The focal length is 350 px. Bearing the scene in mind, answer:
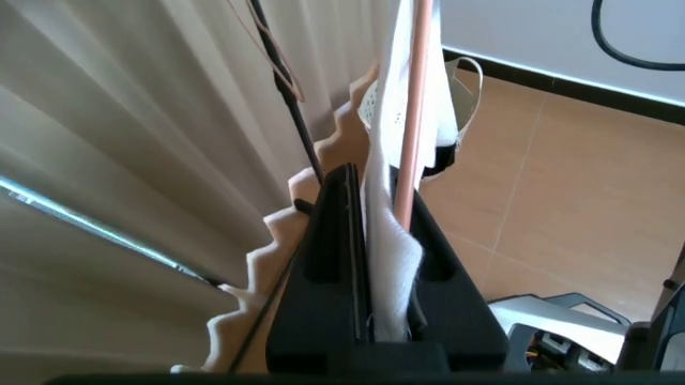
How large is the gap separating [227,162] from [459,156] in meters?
0.94

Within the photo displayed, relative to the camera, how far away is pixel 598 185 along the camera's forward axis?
1296 millimetres

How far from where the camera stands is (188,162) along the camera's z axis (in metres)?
0.83

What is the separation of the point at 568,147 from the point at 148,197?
1.50m

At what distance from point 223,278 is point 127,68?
28.97 inches

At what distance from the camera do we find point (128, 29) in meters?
0.62

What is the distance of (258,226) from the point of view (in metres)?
1.31

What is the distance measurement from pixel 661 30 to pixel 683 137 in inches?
17.55

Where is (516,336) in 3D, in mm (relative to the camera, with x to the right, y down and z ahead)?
(491, 406, 963)

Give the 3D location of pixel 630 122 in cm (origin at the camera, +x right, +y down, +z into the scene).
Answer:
(116.2, -27.2, 138.0)

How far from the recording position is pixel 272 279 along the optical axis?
4.455ft

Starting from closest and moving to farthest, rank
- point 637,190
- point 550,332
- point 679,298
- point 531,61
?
point 679,298, point 550,332, point 637,190, point 531,61

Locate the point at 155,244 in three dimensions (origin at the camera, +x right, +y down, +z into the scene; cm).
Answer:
(-43.9, 12.8, 83.1)

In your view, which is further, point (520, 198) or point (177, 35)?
point (520, 198)

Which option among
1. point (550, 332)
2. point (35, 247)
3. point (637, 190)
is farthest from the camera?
point (637, 190)

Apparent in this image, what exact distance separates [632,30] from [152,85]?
4.851 ft

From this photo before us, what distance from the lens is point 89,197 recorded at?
62.8 centimetres

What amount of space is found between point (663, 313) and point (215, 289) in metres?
1.11

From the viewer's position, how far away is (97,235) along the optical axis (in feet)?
2.20

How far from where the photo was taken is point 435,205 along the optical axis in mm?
1388

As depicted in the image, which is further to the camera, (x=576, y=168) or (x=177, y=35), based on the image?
(x=576, y=168)

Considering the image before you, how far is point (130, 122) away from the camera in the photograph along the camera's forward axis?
644mm

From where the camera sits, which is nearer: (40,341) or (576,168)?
(40,341)
